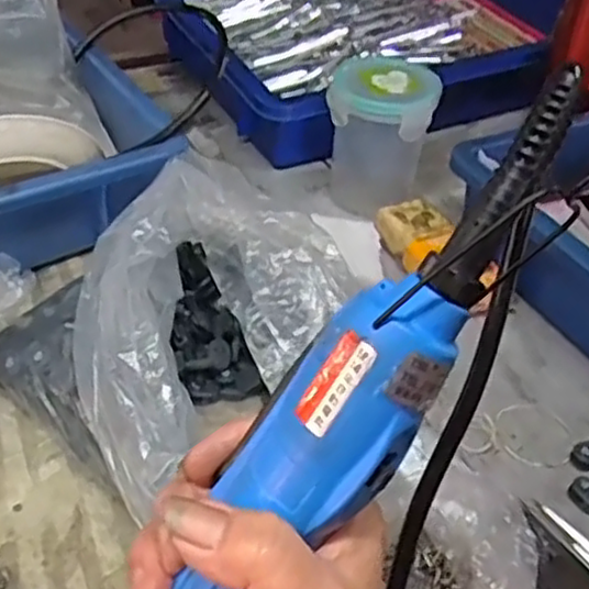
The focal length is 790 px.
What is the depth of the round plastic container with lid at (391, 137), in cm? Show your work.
Edge pixels: (369, 55), (369, 218)
Real size ≈ 12.7 cm
Apparent size = 218 - 55 = 163 px
Depth = focal length * real size / apparent size = 790 * 12.7 / 163 = 61.6 cm
